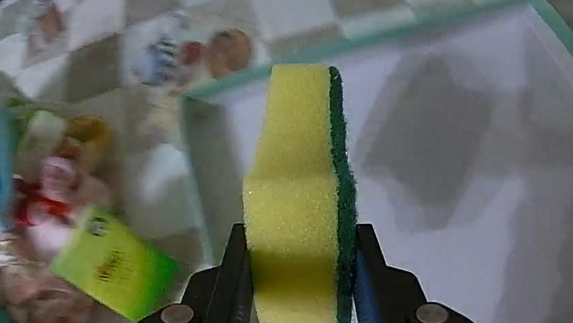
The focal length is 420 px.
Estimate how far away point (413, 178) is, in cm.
25.7
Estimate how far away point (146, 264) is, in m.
0.222
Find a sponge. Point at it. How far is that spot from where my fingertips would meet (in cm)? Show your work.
Where the fingertips would meet: at (296, 238), depth ~ 13.1 cm
Sponge: at (297, 185), depth ~ 9.9 cm
Forward = object depth - fingertip depth = 9.9 - 13.1 = -3.2 cm
Right of the fingertips ~ 0.0 cm
Down from the fingertips ~ -2.1 cm
Total distance = sqrt(forward**2 + right**2 + down**2) = sqrt((-3.2)**2 + 0.0**2 + (-2.1)**2) = 3.8 cm
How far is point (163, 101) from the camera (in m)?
0.310
